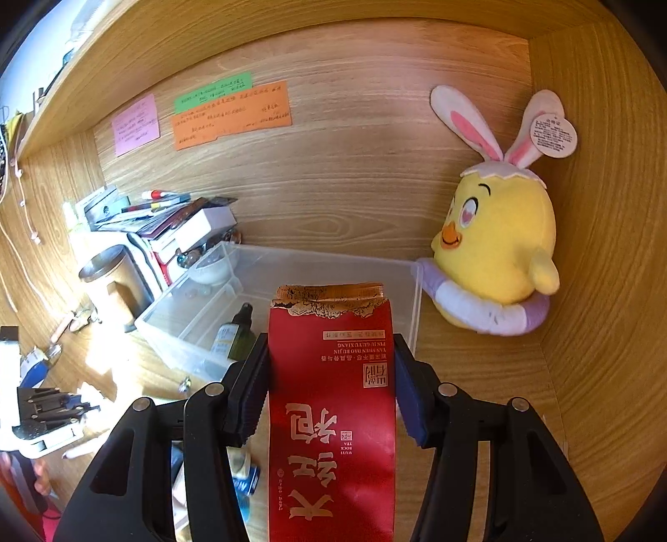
Let me know the depth of pixel column 372, row 214. Reply in plain English.
Answer: Approximately 13.7 in.
Tell me how far into the scene the red tea pouch at column 332, row 408 sits, measured from the camera. Reply in plain English.
Answer: 3.6 in, roughly.
What is the distance between the camera and the small dark bottle at column 234, row 333? Reply in plain English.
Answer: I'd estimate 9.2 in.
Report the depth difference of pixel column 260, row 142 with respect to pixel column 388, row 414. Reply in plain English.
Answer: Around 8.9 in, I think.
How far is the small dark bottle at column 234, row 333 away from the yellow chick plush at column 496, row 246? Reply in plain English.
Answer: Approximately 9.9 in.
Which is the more faraway one, pixel column 417, row 75 or the yellow chick plush at column 496, row 246? Reply in plain English.
Answer: My answer is pixel column 417, row 75.
For the log: distance between pixel column 372, row 214 and the red tea pouch at column 332, row 408? Reply in plain English.
Answer: That's roughly 11.7 in.
Distance of pixel column 451, row 304 from the lens? Reply in plain English.
Answer: Roughly 8.0 in.
